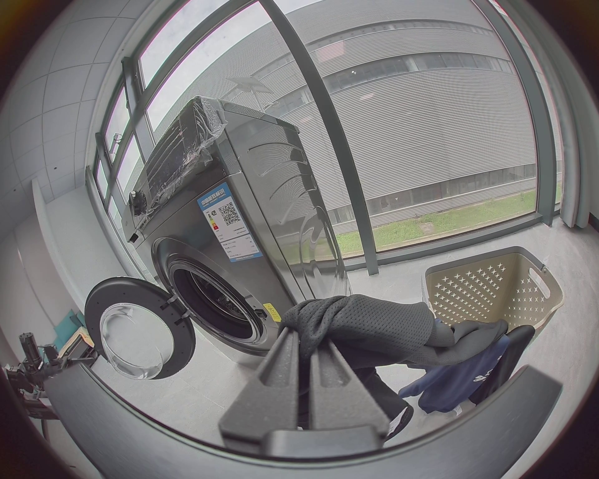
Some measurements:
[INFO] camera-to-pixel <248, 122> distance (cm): 23.5
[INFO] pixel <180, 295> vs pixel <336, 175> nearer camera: pixel <180, 295>
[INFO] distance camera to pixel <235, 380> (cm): 60.7
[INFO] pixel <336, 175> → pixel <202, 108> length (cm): 78.7
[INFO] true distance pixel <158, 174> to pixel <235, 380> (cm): 90.5
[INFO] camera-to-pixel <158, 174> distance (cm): 20.8
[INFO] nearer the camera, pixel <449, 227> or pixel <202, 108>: pixel <202, 108>
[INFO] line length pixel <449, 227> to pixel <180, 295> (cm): 144.6
